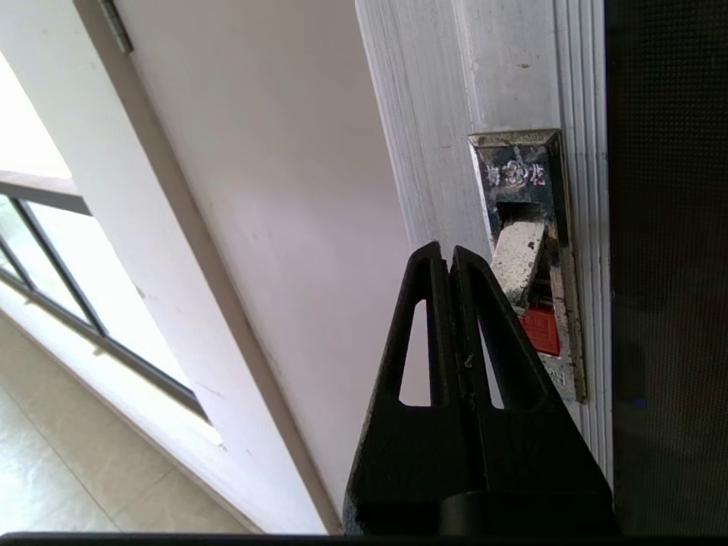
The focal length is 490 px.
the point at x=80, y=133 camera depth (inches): 35
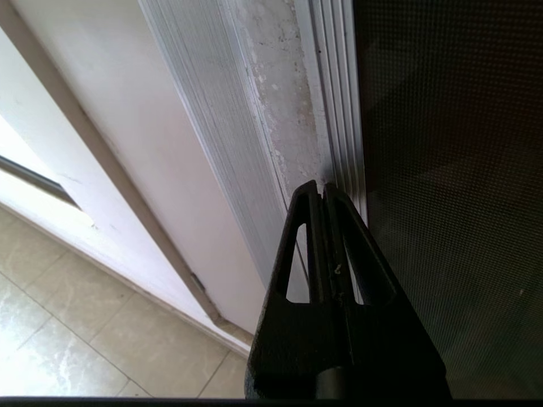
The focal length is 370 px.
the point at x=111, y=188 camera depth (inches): 34
